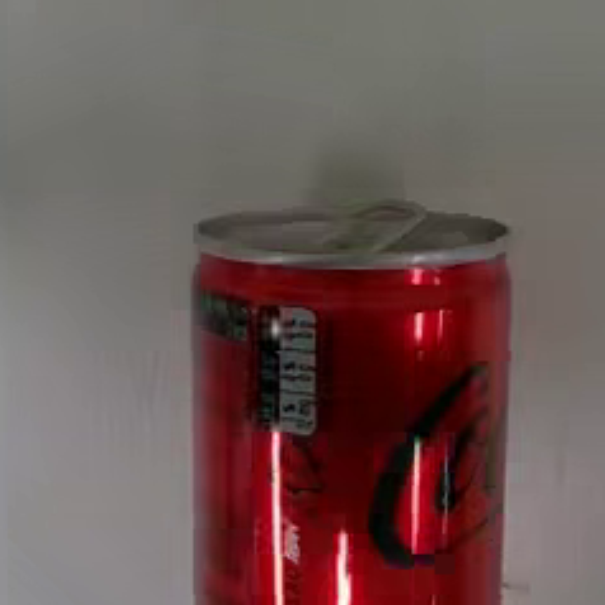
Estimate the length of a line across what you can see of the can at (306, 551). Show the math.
Physical size: about 4.8 cm
Endpoints: (194, 551), (502, 551)
Size in the image = 502 - 194 = 308 px
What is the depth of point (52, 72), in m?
0.195
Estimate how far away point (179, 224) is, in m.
0.195
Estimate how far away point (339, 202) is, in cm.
19.0
